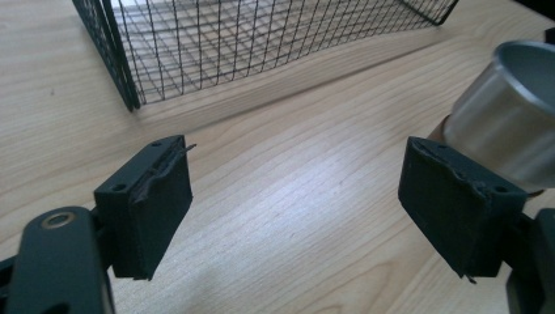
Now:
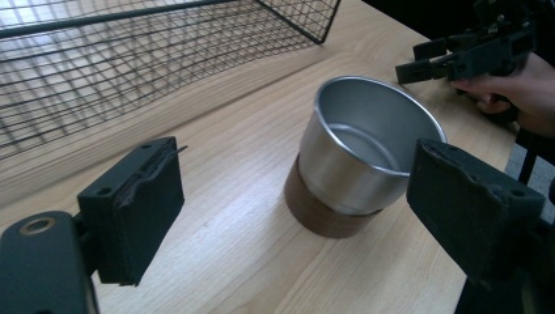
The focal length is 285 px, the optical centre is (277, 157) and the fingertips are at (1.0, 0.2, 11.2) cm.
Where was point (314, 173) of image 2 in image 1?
[474, 137]
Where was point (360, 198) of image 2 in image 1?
[527, 166]
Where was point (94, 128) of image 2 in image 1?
[236, 82]
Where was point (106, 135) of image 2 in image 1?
[245, 90]
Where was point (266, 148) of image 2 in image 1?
[393, 120]
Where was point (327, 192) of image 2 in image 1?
[484, 159]
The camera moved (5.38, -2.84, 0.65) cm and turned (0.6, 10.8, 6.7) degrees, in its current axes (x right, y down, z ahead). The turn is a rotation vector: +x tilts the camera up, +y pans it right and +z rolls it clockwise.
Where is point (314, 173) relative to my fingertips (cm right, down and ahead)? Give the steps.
In image 1: (474, 137)
Lens distortion: small
Corrected for the turn = (474, 137) rotated by (-0.6, -10.8, -6.7) degrees = (400, 124)
Parallax in x = 400 - 314 = 86 px
Pixels from centre = 400 - 277 = 123 px
Depth = (focal length * move right - pixels from centre * move ahead) / parallax = (285 * 5.38 - 123 * 0.65) / 86 = (1533.3 - 79.95) / 86 = 1453.35 / 86 = 16.9 cm
Right of the camera = (x - centre x) * depth / focal length = (314 - 277) * 16.9 / 285 = 2.2 cm
Down from the camera = (y - centre y) * depth / focal length = (173 - 157) * 16.9 / 285 = 0.9 cm
Offset = (right, down, depth) - fingertips = (2.2, 0.9, 16.9) - (1.0, 0.2, 11.2) = (1.2, 0.7, 5.7) cm
Between the fingers? no
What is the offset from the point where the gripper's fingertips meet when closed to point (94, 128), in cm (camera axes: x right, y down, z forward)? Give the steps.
In image 1: (236, 82)
Lens distortion: small
Corrected for the turn = (236, 82) rotated by (-0.6, -10.8, -6.7) degrees = (170, 90)
Parallax in x = 170 - 94 = 76 px
Pixels from centre = 170 - 277 = -107 px
Depth = (focal length * move right - pixels from centre * move ahead) / parallax = (285 * 5.38 - (-107) * 0.65) / 76 = (1533.3 - (-69.55)) / 76 = 1602.85 / 76 = 21.1 cm
Right of the camera: about -13.7 cm
Down from the camera: about -2.1 cm
Offset = (right, down, depth) - fingertips = (-13.7, -2.1, 21.1) - (1.0, 0.2, 11.2) = (-14.7, -2.3, 9.9) cm
Between the fingers? no
